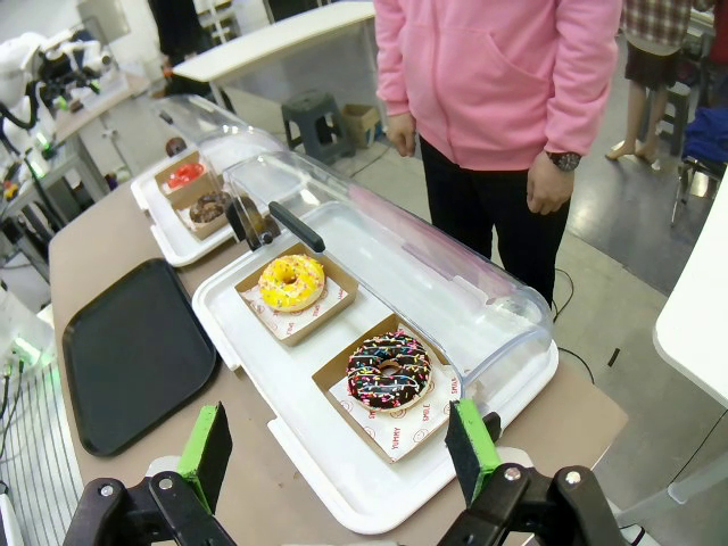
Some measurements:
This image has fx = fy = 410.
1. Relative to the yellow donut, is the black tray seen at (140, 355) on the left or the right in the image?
Left
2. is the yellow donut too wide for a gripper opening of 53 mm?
Yes
